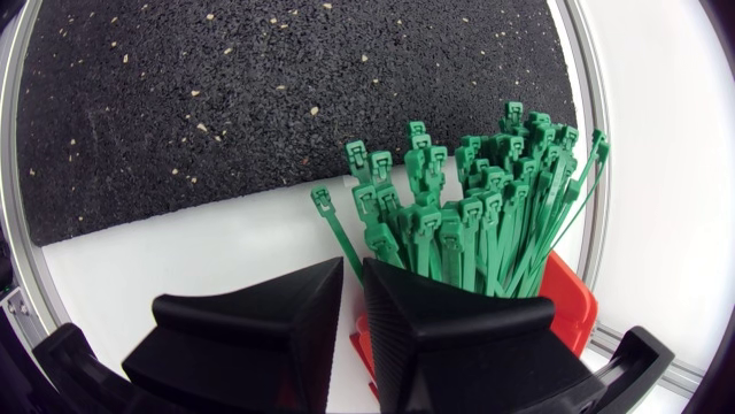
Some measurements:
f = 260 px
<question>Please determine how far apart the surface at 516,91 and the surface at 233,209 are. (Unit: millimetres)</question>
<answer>248 mm</answer>
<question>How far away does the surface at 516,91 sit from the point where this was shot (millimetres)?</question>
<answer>194 mm</answer>
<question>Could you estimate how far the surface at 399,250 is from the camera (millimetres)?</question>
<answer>99 mm</answer>
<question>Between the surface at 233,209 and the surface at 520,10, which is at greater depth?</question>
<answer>the surface at 520,10</answer>
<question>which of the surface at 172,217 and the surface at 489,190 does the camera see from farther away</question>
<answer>the surface at 172,217</answer>
